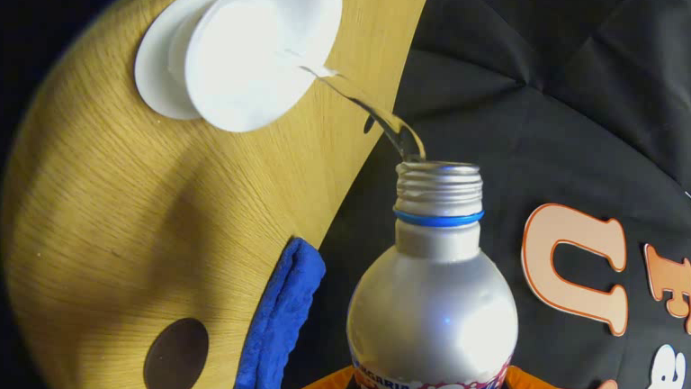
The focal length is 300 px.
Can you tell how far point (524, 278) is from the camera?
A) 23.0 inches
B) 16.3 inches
B
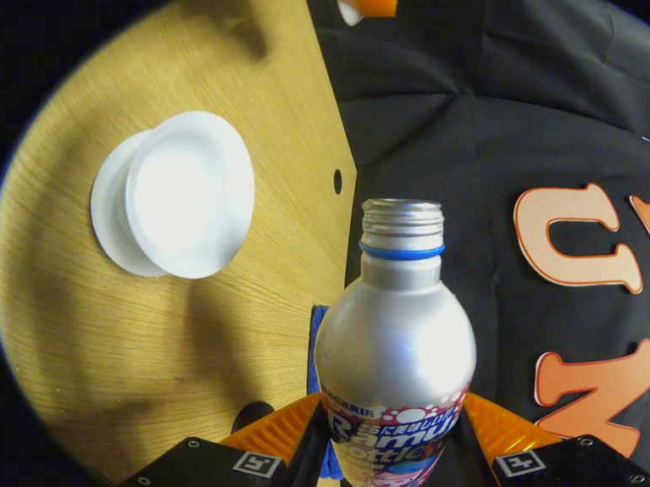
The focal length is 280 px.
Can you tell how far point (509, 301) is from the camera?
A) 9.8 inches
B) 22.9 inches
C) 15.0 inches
C
